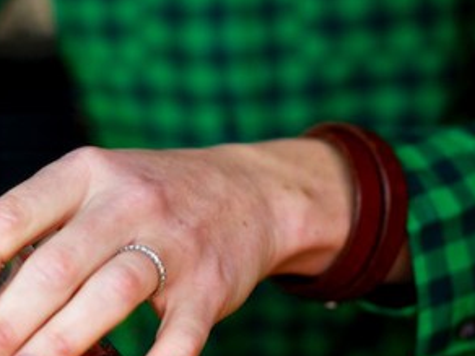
Distance of the brown leather cuff at (366, 217) from the lens? Measure in mm.
Answer:
721 mm
